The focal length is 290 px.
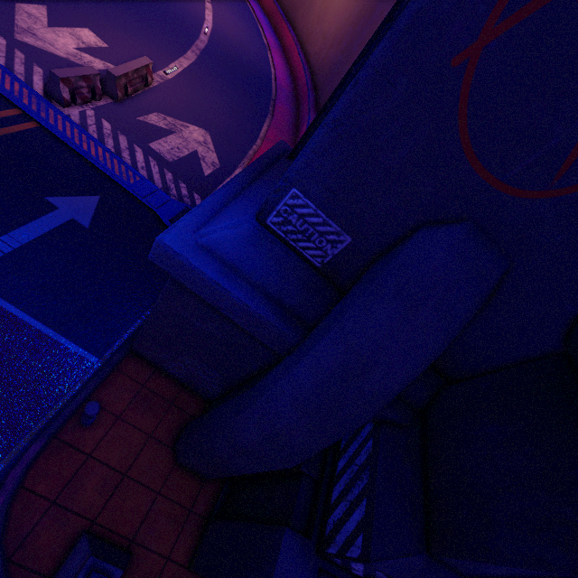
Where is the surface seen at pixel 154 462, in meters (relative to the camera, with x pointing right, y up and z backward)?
(-2.55, -3.31, -5.50)

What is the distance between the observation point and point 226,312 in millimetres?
3809

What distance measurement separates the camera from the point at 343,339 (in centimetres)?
309

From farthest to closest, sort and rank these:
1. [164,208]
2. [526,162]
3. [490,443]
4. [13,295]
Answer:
[164,208] > [13,295] > [490,443] > [526,162]

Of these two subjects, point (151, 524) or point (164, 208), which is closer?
point (151, 524)

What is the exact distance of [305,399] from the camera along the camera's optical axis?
3.19 m

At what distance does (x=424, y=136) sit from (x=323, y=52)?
23.1 m

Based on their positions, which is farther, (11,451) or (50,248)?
(50,248)

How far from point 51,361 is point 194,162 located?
821cm

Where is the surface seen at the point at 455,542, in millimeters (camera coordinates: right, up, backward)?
(1726, -2625, -2994)

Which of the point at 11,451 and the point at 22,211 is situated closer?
the point at 11,451

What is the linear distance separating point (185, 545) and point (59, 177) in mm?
8831

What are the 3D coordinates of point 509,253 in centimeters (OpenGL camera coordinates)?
(222, 36, -291)

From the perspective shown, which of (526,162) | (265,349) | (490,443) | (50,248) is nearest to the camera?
(526,162)

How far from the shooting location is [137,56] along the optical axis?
12180mm

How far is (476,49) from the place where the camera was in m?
2.08

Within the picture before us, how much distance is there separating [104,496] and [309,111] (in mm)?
18727

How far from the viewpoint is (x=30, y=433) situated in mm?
4891

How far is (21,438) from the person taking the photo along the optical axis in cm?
480

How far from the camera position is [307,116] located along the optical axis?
16.7m

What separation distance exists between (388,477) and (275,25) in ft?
112

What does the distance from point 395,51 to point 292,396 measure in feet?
11.0

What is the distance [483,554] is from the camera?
2.76m
